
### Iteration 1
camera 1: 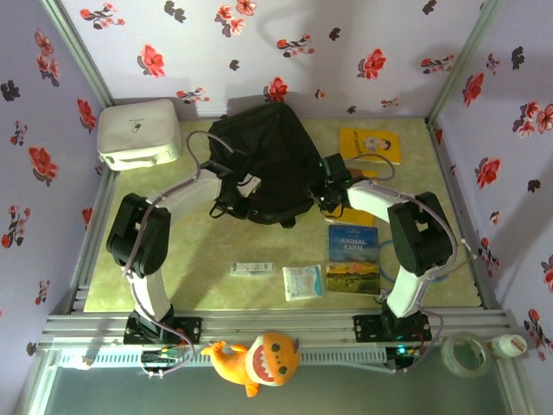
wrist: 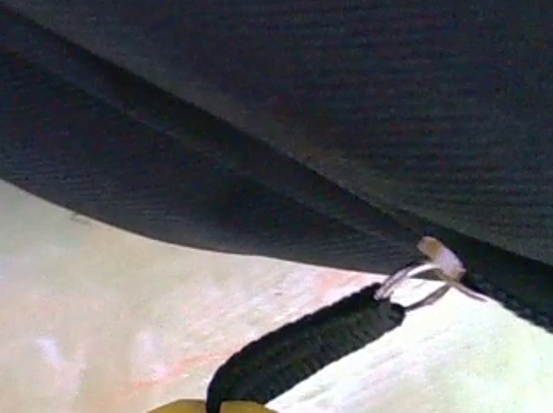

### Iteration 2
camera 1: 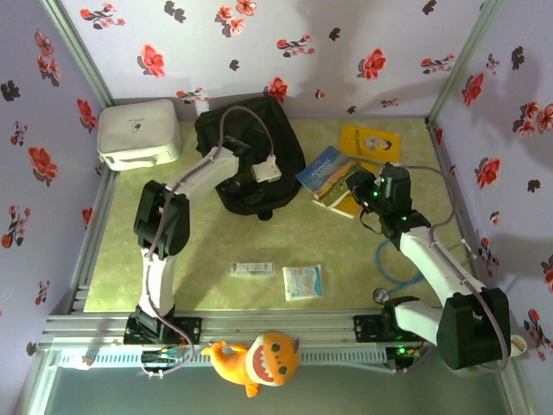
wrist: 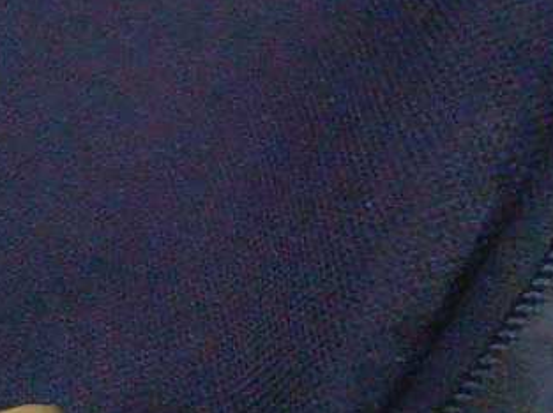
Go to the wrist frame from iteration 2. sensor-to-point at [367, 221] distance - 83mm
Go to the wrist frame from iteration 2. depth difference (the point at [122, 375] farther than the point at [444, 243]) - 25mm
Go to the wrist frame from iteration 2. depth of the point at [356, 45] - 93mm
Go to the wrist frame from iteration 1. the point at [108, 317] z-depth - 139mm
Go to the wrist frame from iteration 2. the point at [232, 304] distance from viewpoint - 95mm
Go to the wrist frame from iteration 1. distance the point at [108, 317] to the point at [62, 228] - 21mm
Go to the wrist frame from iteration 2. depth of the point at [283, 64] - 99mm
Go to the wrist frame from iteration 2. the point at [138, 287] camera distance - 107mm
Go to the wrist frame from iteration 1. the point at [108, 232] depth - 134mm
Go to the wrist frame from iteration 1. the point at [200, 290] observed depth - 141mm
